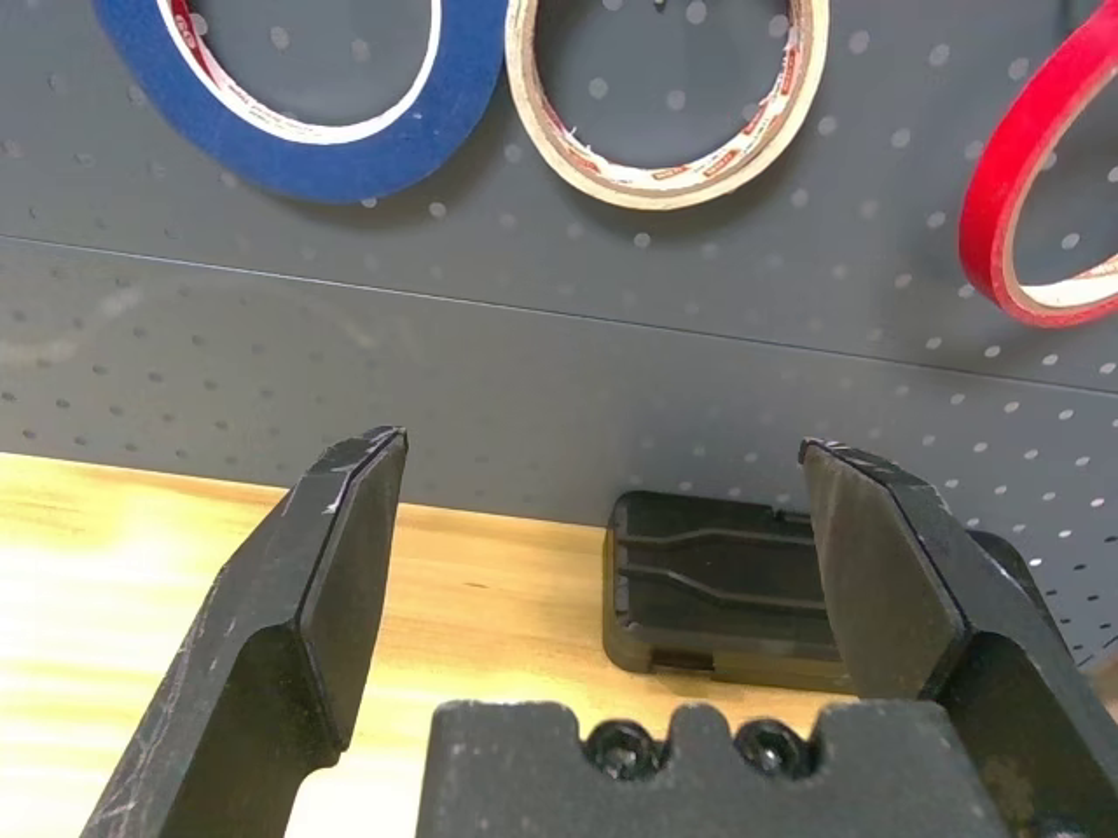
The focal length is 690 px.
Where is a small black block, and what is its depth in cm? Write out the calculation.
Location: (717, 603)
Edges: (722, 679), (741, 503)
Apparent span = √((741 − 722)² + (679 − 503)²) = 177 px
Actual span ≈ 8.3 cm
Depth = focal length × actual span / apparent span = 690 × 8.3 / 177 = 32.4 cm
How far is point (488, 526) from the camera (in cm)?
34.7
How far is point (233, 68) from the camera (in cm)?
21.2
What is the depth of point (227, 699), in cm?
6.7
